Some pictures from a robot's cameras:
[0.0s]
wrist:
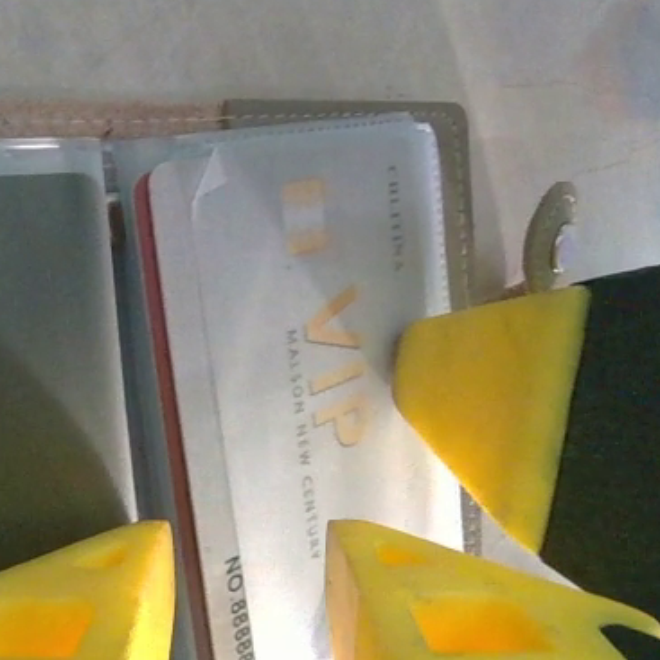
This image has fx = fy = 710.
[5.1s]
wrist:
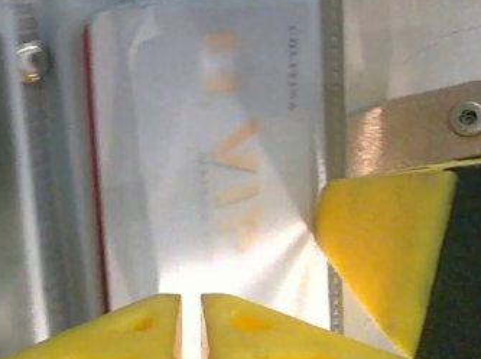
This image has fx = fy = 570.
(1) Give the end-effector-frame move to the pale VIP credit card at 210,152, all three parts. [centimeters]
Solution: 0.4 cm right, 1.3 cm up, 3.4 cm forward.
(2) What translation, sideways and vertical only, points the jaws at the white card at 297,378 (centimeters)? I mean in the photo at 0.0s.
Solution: 0.8 cm right, 1.2 cm up.
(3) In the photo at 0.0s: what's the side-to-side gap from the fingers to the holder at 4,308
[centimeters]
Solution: 2.8 cm left.
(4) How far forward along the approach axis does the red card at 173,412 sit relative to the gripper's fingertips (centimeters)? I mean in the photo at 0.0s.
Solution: 1.1 cm.
